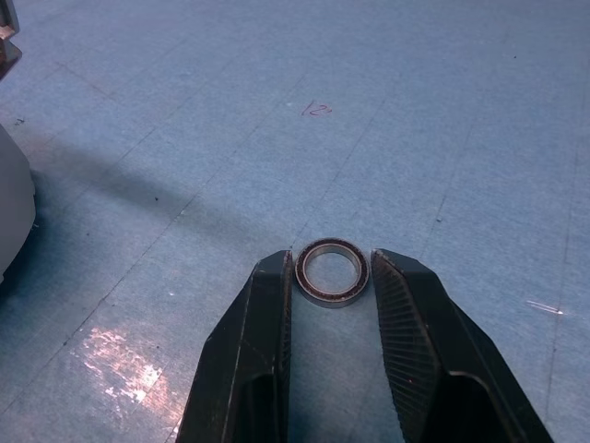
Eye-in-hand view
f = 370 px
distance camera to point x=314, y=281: 4.2 inches
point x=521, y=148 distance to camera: 5.5 inches
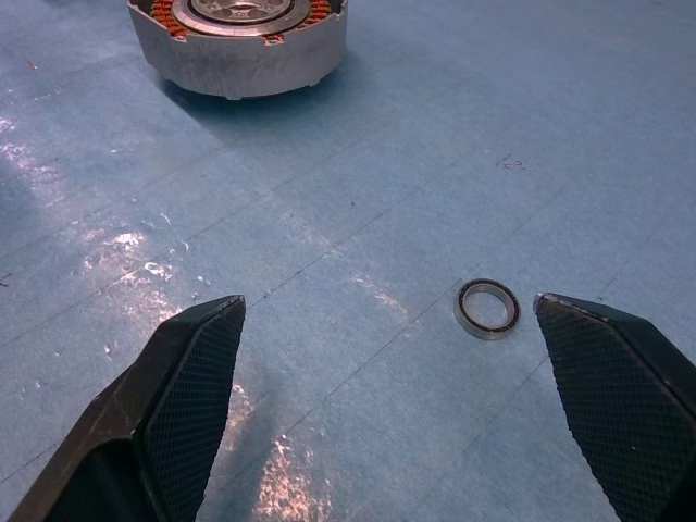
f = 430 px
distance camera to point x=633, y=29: 10.8 inches
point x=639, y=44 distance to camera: 10.4 inches
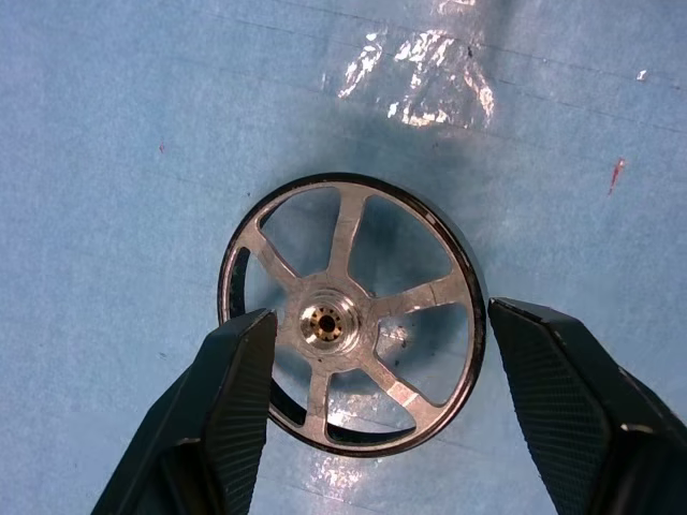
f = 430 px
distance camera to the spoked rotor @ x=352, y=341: 4.7 inches
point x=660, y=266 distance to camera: 5.1 inches
